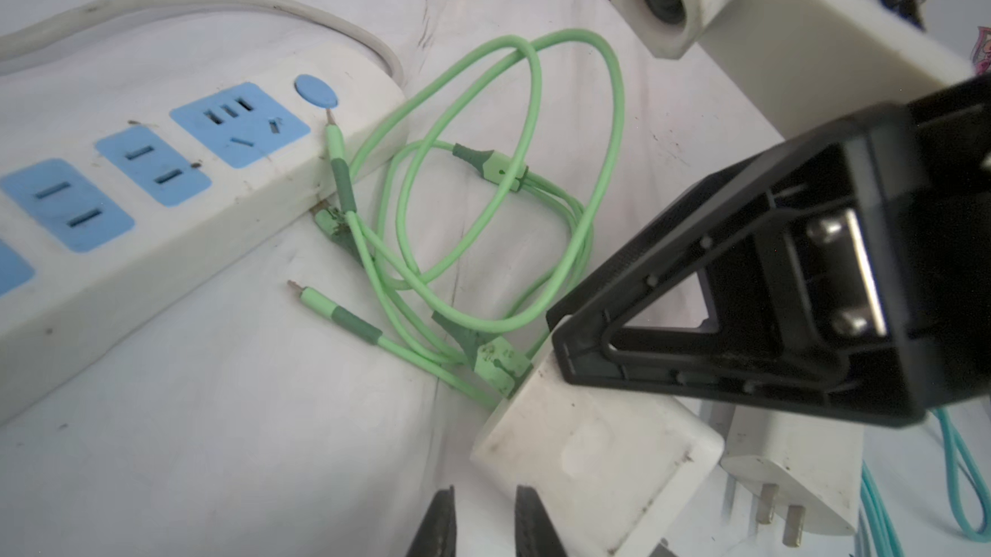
What is the distance that the fingertips are from the white adapter near <615, 454>? Report lengths in metres.
0.037 m

how far forward must the claw go to be level with the power strip near <97, 224>
Report lengths in metres.
0.043 m

Give the lateral move that would center the gripper on the power strip near <97, 224>. Report lengths in metres.
left 0.112 m

